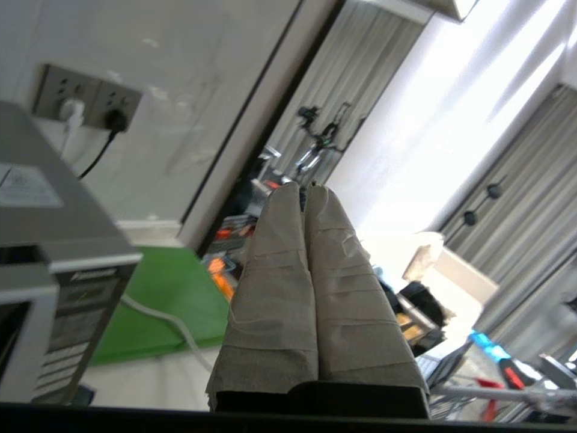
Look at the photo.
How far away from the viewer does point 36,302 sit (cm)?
29.5 cm.
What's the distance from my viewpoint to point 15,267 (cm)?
30.0 cm.
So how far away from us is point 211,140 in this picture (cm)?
86.5 cm.
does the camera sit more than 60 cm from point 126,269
No.
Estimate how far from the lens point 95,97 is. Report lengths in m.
0.612 m.
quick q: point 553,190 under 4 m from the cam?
Yes.
